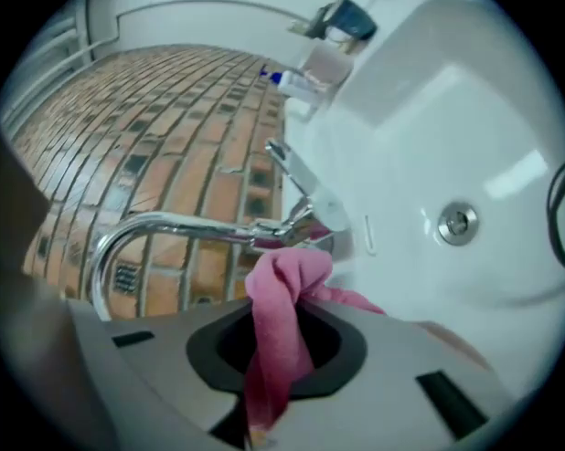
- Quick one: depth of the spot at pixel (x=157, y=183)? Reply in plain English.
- Along the camera's viewing axis, the spot at pixel (x=157, y=183) is 17.7 cm out.
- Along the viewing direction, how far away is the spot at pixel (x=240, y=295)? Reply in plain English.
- In this image, the depth of the spot at pixel (x=240, y=295) is roughly 18.4 cm.
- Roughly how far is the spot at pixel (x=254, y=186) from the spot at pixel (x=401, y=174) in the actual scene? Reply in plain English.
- The segment joining the spot at pixel (x=254, y=186) and the spot at pixel (x=401, y=174) has a length of 22.7 cm.
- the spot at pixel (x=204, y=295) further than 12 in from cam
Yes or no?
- no
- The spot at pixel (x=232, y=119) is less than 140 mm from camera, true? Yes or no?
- no
